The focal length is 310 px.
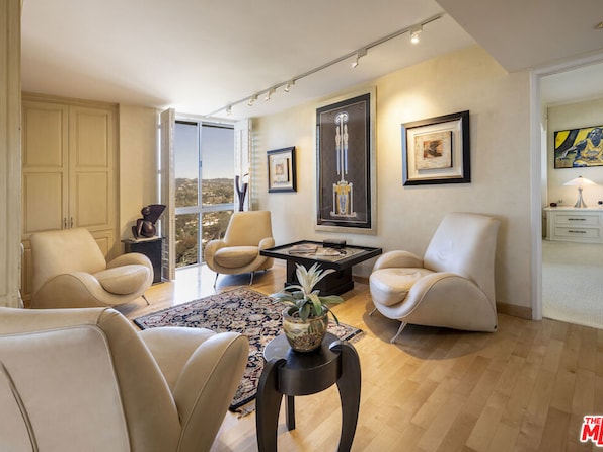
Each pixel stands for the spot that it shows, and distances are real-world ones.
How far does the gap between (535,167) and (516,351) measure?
168 cm

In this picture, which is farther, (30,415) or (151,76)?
(151,76)

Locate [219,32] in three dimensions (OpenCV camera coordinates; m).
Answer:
(-0.73, -1.73, 2.76)

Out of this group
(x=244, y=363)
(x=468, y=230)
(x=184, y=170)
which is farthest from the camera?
(x=184, y=170)

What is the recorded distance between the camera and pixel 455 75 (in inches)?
129

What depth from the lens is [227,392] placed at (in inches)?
49.8

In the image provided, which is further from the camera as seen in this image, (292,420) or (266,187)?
(266,187)

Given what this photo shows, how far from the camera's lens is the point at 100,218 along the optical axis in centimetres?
459

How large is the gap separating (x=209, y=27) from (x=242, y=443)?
10.1 feet

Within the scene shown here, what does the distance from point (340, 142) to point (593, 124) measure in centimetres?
544

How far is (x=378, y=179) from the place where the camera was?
4.04m

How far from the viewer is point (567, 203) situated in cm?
648

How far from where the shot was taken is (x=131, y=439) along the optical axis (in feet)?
2.89

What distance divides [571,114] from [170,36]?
24.9 feet

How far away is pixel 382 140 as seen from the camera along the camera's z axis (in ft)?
13.1

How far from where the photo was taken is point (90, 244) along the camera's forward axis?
364 cm

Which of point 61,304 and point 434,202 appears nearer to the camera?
point 61,304

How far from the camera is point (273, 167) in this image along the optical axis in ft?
18.0

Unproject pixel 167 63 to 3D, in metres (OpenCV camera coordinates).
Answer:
(-1.45, -1.77, 3.37)

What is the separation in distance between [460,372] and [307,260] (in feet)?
6.05

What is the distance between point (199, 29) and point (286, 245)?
8.83 ft

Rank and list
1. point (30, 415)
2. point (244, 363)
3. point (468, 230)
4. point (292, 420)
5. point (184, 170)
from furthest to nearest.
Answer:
point (184, 170) → point (468, 230) → point (292, 420) → point (244, 363) → point (30, 415)

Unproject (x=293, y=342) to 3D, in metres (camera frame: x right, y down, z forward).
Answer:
(-0.03, 0.51, 1.34)
